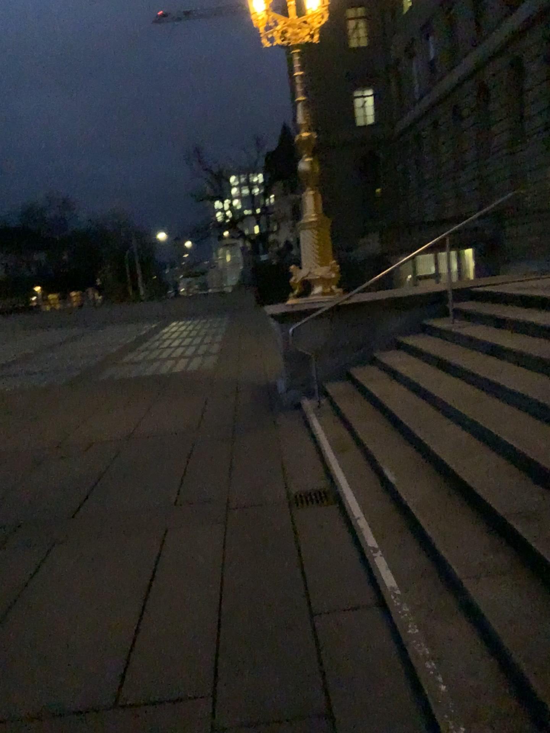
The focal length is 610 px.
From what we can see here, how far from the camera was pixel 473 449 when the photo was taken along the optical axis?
3592 mm

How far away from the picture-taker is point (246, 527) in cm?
383

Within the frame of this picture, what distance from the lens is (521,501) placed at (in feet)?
9.45

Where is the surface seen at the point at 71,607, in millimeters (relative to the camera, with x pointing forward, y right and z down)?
(3070, -1015, 1250)

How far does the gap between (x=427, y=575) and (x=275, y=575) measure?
2.68 feet

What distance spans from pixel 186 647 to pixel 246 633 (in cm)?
27

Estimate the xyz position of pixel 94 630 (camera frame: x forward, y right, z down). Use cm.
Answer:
(286, -84, 127)

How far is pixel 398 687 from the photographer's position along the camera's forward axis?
2.29m

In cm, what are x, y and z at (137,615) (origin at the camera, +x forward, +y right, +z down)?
(294, -66, 124)

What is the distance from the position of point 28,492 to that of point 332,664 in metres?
3.10

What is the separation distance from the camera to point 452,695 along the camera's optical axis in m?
2.07

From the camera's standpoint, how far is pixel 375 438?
468 cm

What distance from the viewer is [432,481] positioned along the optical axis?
11.6ft

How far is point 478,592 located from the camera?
7.99 feet

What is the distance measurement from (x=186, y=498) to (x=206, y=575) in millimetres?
1146

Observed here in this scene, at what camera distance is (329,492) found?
14.0ft
